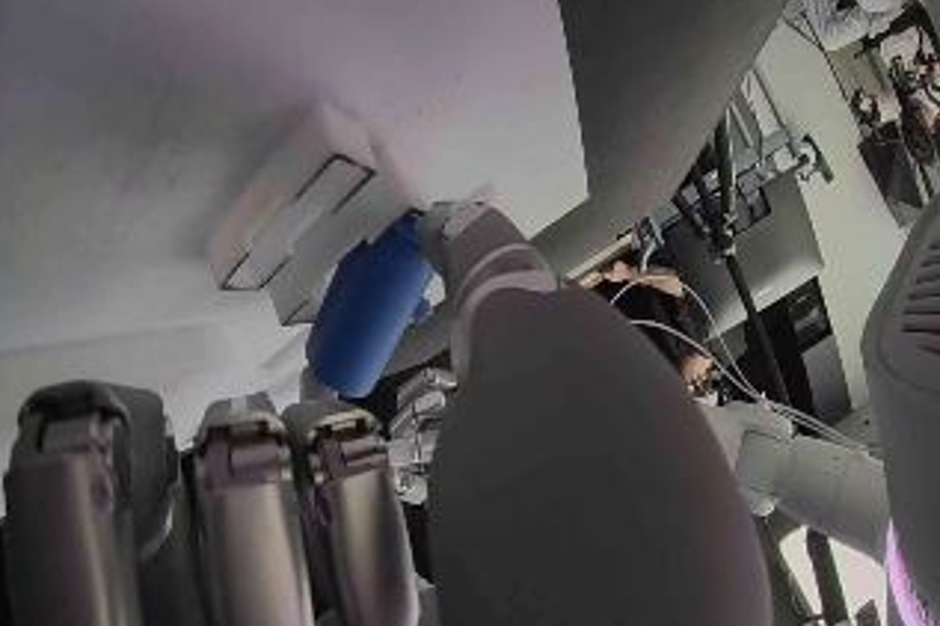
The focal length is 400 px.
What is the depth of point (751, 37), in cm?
17.0
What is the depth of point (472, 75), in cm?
11.1
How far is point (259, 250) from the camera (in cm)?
11.1
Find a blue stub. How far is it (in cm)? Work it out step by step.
Location: (375, 292)
Edges: (334, 279), (407, 324)
Span in pixels = √((407 − 334)² + (324 − 279)²) = 86 px
Real span ≈ 2.9 cm
Distance = focal length × real span / span in pixels = 400 × 2.9 / 86 = 13.5 cm
